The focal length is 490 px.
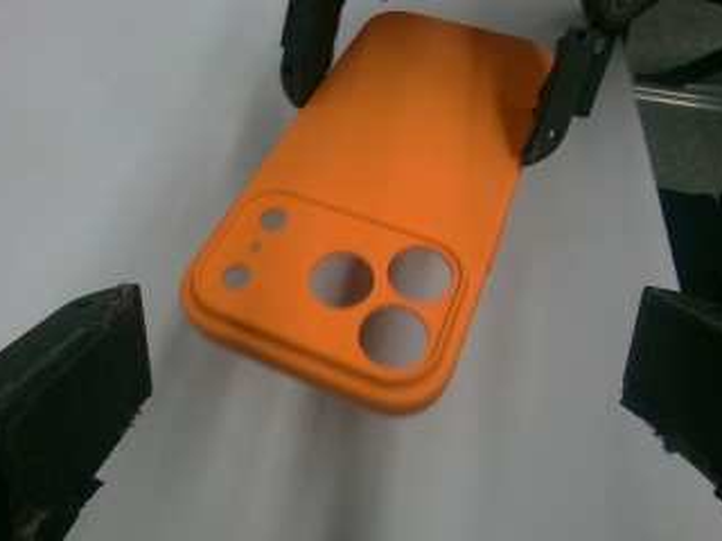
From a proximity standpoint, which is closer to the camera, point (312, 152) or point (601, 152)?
point (312, 152)

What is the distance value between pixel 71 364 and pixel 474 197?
4.55 inches

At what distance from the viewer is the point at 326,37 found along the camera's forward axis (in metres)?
0.168

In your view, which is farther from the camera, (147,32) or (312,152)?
(147,32)

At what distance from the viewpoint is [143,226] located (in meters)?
0.221

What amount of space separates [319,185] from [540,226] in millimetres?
137

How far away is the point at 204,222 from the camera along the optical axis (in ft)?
0.739

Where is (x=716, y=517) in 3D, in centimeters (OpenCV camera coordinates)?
(12.9, 9.0, 18.1)

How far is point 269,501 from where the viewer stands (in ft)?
0.557

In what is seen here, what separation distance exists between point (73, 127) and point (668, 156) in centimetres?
145.2

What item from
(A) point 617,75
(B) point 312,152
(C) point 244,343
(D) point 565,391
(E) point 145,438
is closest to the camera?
(C) point 244,343

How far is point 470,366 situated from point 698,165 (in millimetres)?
1414

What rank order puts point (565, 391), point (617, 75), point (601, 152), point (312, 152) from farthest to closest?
point (617, 75) > point (601, 152) > point (565, 391) > point (312, 152)

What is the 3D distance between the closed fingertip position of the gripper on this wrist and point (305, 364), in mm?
24

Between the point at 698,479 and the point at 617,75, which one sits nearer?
the point at 698,479

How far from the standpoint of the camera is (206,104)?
26.3 cm

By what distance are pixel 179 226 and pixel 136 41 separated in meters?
0.140

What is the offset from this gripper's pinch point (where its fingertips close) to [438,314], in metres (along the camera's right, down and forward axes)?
(0.014, 0.003, 0.009)

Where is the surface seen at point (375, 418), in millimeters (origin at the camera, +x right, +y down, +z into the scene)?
(5, 57, 188)

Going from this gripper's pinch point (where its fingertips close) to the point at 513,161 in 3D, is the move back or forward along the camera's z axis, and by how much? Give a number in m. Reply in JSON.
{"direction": "forward", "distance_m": 0.042}

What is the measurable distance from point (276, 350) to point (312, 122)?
0.268 feet

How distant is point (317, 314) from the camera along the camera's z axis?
12.0cm

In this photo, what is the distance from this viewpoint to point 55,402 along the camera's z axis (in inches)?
2.36

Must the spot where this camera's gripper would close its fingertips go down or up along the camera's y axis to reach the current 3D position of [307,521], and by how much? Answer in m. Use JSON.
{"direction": "down", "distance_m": 0.079}

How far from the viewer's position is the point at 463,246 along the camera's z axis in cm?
13.6

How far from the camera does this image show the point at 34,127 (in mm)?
246

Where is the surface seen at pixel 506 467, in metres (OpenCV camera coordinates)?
(0.054, 0.073, 0.183)
